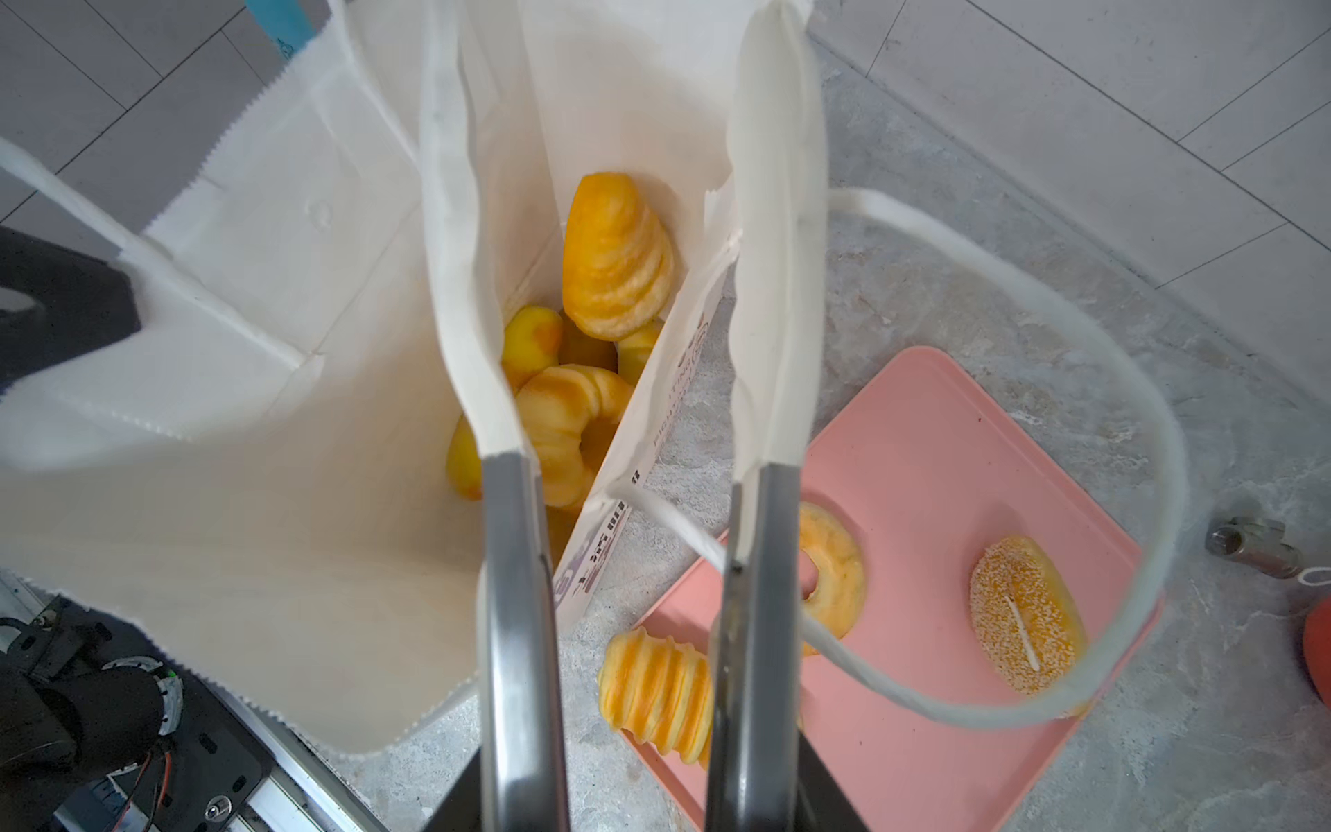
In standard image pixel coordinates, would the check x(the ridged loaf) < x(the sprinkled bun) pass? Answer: Yes.
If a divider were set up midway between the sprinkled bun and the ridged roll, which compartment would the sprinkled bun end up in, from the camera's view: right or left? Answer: Right.
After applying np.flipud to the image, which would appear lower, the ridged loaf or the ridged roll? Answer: The ridged roll.
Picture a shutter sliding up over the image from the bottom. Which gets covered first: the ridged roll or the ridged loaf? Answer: The ridged loaf.
